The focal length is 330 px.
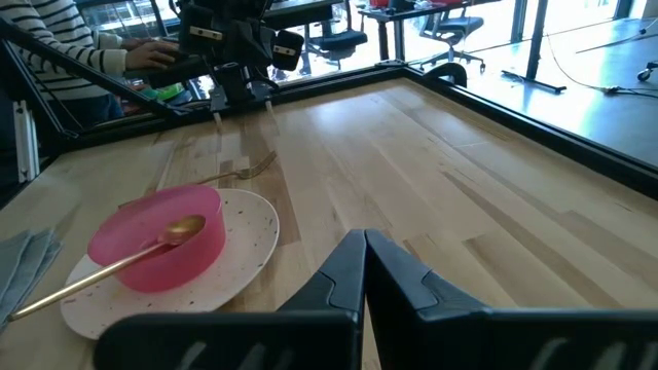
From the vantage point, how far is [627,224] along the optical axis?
28.4 centimetres

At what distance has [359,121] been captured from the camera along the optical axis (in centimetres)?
56.5

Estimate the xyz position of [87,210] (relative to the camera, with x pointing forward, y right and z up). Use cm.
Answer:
(44.0, -32.7, -3.1)

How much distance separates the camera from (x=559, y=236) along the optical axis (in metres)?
0.284

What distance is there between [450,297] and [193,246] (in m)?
0.262

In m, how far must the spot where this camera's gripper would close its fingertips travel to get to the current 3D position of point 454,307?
0.052

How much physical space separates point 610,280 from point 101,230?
427mm

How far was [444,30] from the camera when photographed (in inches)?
135.25

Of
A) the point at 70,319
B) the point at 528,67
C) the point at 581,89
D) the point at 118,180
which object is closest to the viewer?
the point at 70,319

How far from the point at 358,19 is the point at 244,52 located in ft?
10.791

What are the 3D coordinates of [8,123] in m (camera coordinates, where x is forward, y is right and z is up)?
(0.620, -0.608, 0.118)

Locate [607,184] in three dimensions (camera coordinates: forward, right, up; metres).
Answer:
(0.332, 0.276, 0.002)

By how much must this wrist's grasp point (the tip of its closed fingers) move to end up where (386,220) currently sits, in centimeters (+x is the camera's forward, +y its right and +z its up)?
(22.7, 4.3, -1.5)

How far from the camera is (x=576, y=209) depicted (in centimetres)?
30.9

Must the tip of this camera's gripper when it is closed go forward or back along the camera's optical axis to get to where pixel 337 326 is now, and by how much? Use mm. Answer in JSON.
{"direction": "back", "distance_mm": 74}

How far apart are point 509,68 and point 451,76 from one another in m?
3.269

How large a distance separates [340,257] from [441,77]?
0.667 meters

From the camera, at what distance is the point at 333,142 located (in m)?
0.512

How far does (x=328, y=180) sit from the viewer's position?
16.49 inches

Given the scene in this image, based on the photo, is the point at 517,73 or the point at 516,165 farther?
the point at 517,73

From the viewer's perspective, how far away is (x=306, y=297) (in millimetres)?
63

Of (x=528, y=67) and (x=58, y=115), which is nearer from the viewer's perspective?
(x=58, y=115)

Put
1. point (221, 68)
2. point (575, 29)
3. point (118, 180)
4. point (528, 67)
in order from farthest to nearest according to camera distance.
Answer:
point (575, 29), point (528, 67), point (221, 68), point (118, 180)

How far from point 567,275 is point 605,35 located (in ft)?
15.949

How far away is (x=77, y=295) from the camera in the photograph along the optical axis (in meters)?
0.300

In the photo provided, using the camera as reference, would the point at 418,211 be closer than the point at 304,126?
Yes

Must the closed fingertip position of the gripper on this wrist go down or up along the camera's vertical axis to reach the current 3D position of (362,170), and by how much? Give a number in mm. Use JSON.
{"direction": "up", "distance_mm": 40}
